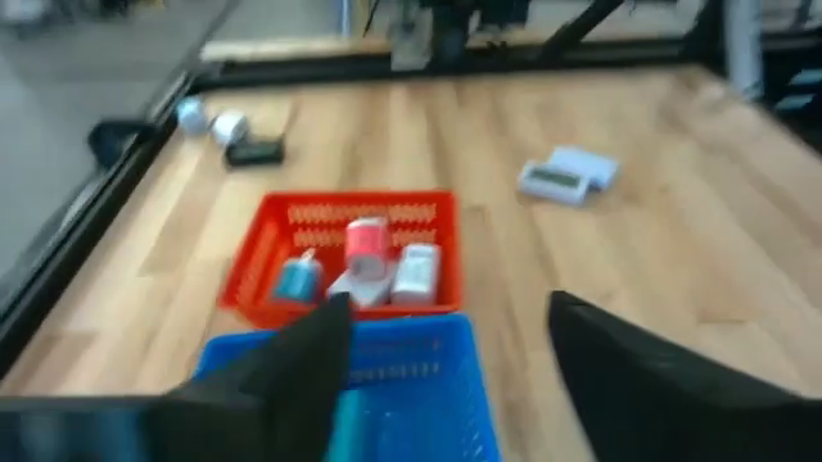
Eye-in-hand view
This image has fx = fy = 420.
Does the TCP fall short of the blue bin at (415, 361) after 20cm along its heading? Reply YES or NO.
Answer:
NO
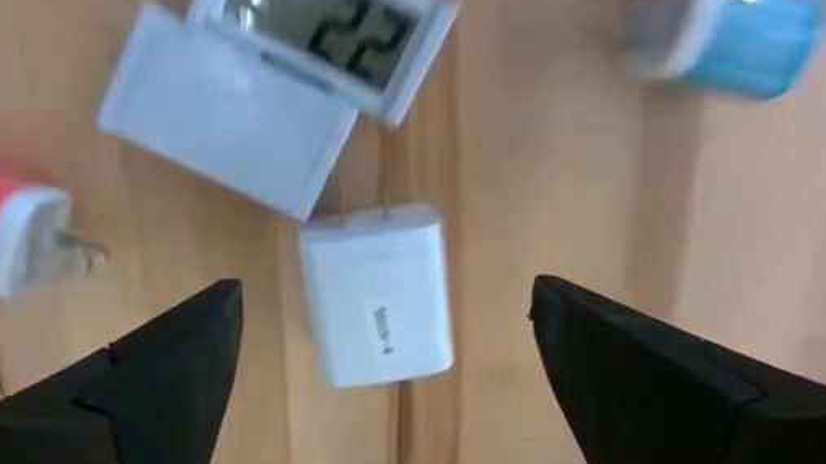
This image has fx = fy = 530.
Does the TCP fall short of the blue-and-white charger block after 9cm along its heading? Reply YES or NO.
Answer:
NO
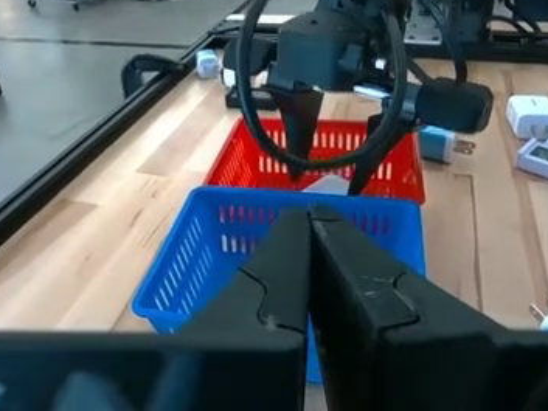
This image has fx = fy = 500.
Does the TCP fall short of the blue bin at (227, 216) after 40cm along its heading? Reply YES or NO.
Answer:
NO
